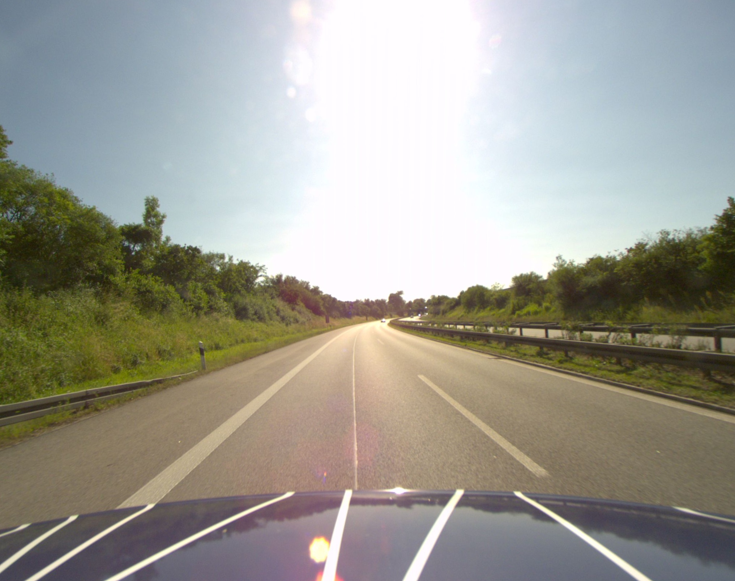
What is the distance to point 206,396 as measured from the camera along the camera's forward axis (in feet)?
23.7

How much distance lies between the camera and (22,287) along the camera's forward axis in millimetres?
11381

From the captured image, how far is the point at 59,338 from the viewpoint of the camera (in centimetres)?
1124

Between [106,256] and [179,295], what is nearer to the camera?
[106,256]

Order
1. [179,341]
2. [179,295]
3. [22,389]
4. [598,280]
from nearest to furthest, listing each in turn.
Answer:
[22,389] < [179,341] < [179,295] < [598,280]

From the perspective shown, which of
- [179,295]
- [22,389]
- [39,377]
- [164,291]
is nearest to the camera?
[22,389]

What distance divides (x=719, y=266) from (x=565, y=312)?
48.7 ft

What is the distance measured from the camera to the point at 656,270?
1125 inches

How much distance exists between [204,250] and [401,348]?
22.8m

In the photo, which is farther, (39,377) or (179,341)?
(179,341)

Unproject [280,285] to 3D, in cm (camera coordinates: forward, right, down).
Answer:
(6588, -1782, -81)

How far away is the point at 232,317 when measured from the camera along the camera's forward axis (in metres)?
29.0

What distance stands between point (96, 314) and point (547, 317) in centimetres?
4435

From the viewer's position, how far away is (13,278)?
1271 cm

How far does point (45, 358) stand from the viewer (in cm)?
899

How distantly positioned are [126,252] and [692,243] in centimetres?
4261

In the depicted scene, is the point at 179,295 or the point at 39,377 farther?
the point at 179,295

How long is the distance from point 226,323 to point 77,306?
36.5 ft

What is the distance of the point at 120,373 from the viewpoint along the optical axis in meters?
11.0

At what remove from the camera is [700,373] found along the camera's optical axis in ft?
19.6

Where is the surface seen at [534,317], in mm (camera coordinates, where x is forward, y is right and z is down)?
(44859, 21897, 3813)

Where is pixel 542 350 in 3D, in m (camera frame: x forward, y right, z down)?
(10.81, 5.57, 1.96)

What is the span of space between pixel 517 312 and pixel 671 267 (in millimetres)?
23681
